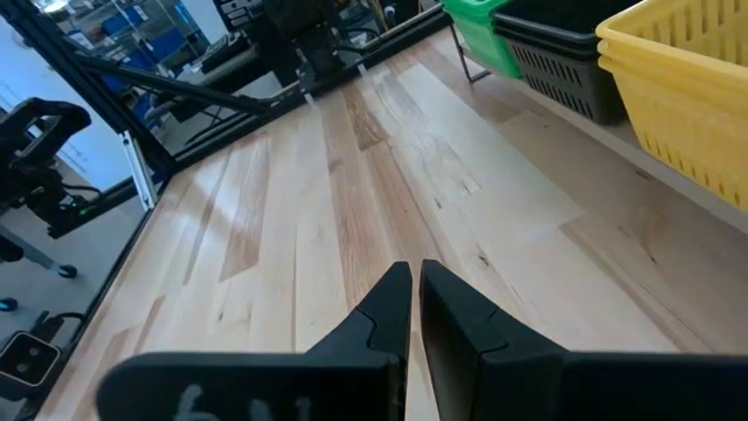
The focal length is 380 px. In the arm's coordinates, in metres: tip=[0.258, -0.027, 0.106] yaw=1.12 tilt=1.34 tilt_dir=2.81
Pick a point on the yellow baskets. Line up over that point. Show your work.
Yellow baskets: at (690, 87)
Where the gripper would land: below the picture
Offset right in the picture ~ 0.105 m
Offset up in the picture ~ 0.054 m
Picture right, in the arm's axes = (cos(yaw), sin(yaw)) = (cos(1.12), sin(1.12)) = (0.436, 0.900)
Picture up, in the arm's axes = (-sin(yaw), cos(yaw)) = (-0.900, 0.436)
Move = offset right * picture right + offset up * picture up = 0.105 * (0.436, 0.900) + 0.054 * (-0.900, 0.436) = (-0.003, 0.118) m
New position = tip + move = (0.258, -0.027) + (-0.003, 0.118) = (0.255, 0.091) m
Length of the move = sqrt((-0.003)**2 + 0.118**2) = 0.118 m
Lined up before the move (within 0.02 m)? 0.118 >= 0.02, so no
